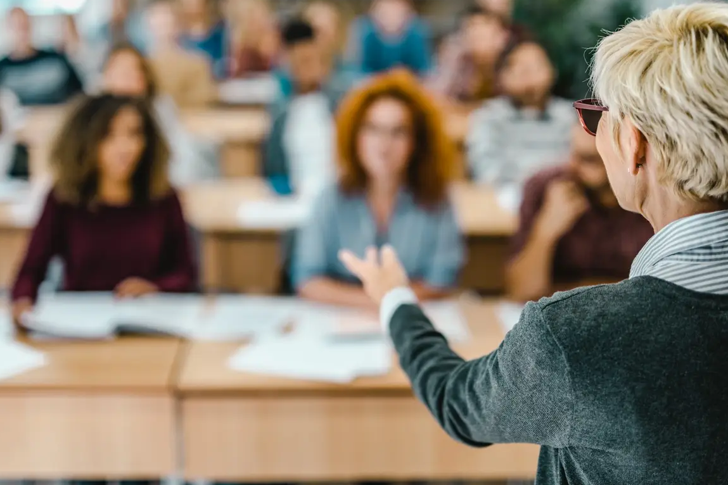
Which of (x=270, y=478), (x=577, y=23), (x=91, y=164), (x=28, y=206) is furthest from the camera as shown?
(x=577, y=23)

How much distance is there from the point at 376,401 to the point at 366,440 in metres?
0.09

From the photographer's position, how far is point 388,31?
7.09 m

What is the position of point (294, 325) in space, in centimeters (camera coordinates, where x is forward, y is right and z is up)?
(234, -18, -21)

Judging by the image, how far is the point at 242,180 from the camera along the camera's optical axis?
4063 millimetres

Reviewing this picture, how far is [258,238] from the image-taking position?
3434 mm

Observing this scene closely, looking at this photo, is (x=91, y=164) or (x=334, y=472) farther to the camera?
(x=91, y=164)

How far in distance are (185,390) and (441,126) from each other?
1120mm

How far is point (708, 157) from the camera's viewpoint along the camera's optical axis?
0.88m

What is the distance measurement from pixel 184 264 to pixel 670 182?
2039 millimetres

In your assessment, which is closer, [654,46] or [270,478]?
[654,46]

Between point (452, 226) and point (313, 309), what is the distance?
500 mm

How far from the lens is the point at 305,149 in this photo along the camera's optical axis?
4.04 meters

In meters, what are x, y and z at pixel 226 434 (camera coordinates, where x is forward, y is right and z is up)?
(2.02, -0.30, -0.42)

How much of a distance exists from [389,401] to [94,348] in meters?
0.72

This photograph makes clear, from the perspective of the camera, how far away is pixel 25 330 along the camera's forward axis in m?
2.24

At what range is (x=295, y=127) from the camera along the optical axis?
406 cm

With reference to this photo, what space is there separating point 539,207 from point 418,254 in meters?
0.42

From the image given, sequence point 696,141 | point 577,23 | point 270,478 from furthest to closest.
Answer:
point 577,23 > point 270,478 > point 696,141

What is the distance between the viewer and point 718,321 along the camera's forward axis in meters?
0.90

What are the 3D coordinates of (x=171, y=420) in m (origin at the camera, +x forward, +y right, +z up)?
(2.01, -0.42, -0.39)

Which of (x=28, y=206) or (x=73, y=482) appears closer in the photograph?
(x=73, y=482)

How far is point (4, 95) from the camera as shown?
15.4 ft
